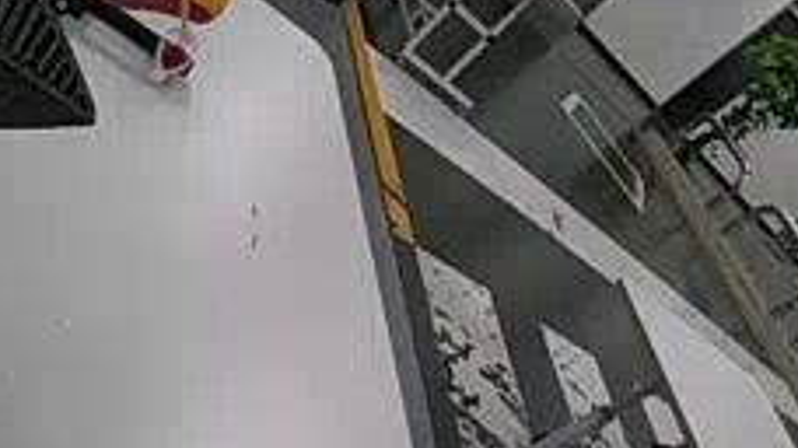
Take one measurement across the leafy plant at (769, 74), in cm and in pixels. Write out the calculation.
Real span ≈ 81.7 cm
Edges: (767, 36), (772, 127)
Span in pixels = √((772 − 767)² + (127 − 36)²) = 91 px
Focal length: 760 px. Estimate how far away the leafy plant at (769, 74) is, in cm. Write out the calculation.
Depth = focal length × real span / span in pixels = 760 × 81.7 / 91 = 682.3 cm
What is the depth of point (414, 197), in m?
2.846
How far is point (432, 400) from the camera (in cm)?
213.2
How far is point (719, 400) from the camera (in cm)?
134.5
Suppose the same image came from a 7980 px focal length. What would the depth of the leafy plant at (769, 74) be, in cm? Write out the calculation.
Depth = focal length × real span / span in pixels = 7980 × 81.7 / 91 = 7164.5 cm
